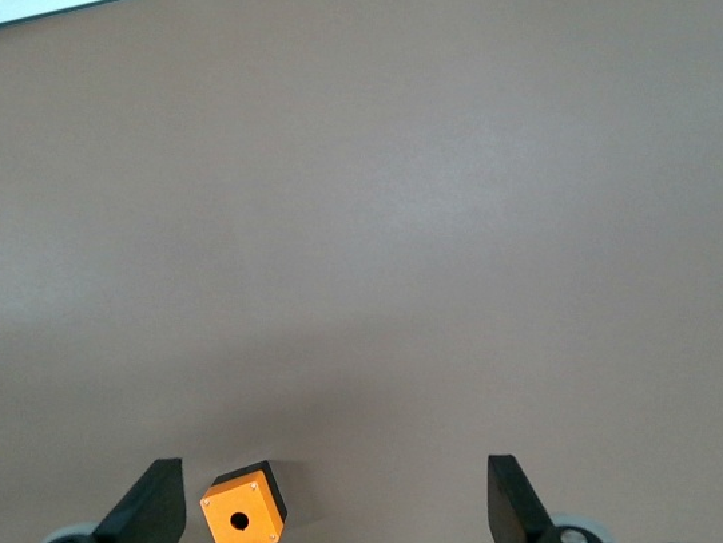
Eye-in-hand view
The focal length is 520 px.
hey which is further back, the surface at (390, 206) or the surface at (169, 504)
A. the surface at (169, 504)
B. the surface at (390, 206)

B

In this picture, how far from the camera is the orange square box @ (243, 511)?
A. 1262 millimeters
B. 596 millimeters

B

What depth would a depth sensor at the camera report for the surface at (451, 166)?
A. 635 millimeters
B. 967 millimeters

A

What distance separates the surface at (475, 276) from the camera?
A. 307 millimeters
B. 639 millimeters

B

Are the camera and the surface at (532, 32) separated by more than 300 millimeters?
A. No
B. Yes

B

camera to the surface at (173, 54) distance pls
A. 1992 millimeters
B. 643 millimeters
C. 1132 millimeters

B

Quick one: depth of the surface at (31, 87)?
A. 154 millimeters
B. 1342 millimeters
C. 317 millimeters
D. 652 millimeters

D

